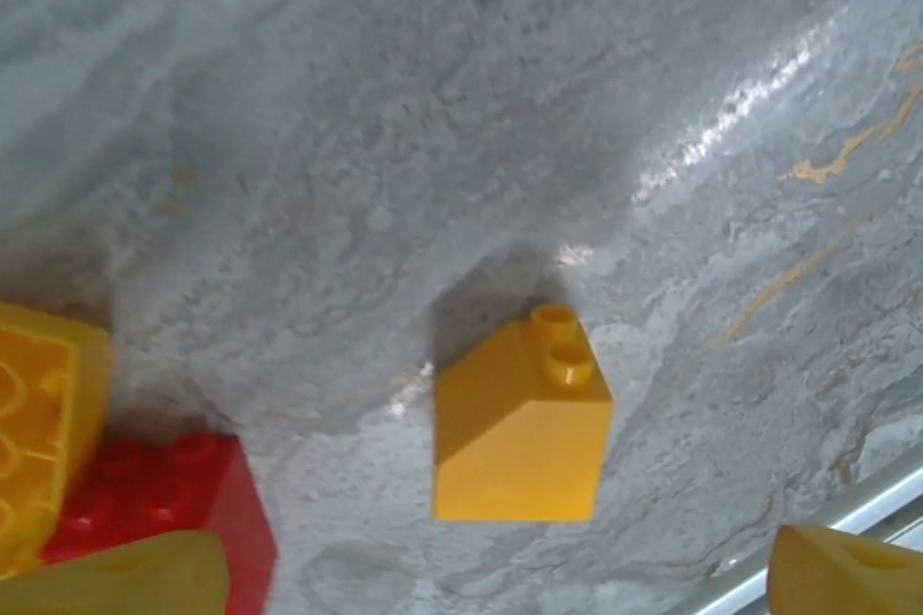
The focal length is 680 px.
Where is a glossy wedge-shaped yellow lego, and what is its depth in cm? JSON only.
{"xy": [521, 432], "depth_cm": 12.3}
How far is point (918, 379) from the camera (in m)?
0.162
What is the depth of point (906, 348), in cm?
15.8
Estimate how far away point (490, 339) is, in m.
0.148
